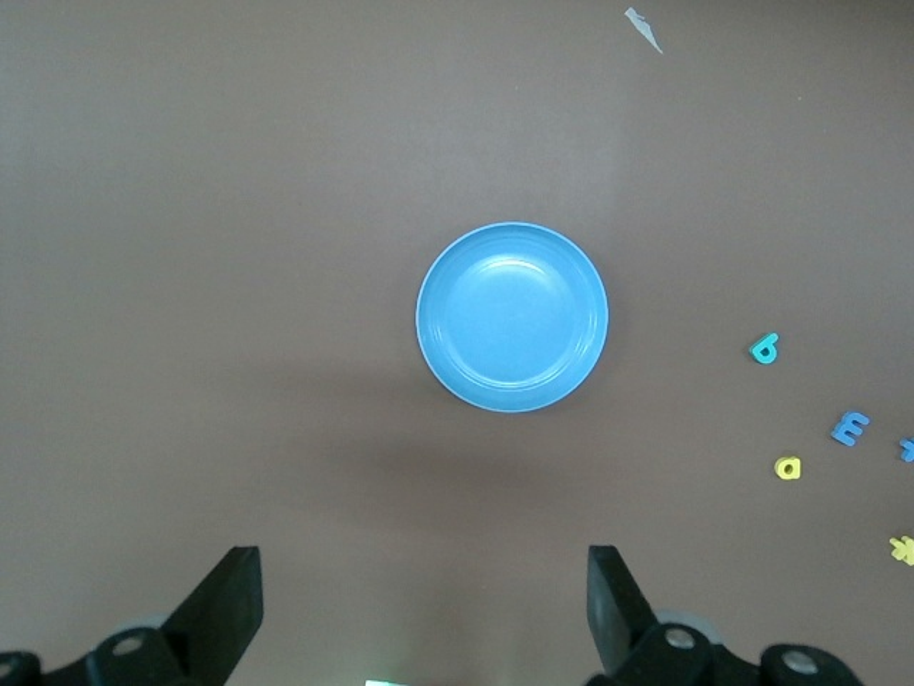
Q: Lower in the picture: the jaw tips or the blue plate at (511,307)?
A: the jaw tips
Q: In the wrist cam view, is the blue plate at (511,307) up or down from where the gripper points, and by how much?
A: 6.8 centimeters up
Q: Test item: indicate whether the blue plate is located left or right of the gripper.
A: right
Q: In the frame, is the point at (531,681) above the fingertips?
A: no
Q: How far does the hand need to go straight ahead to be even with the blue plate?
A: 42.9 centimeters
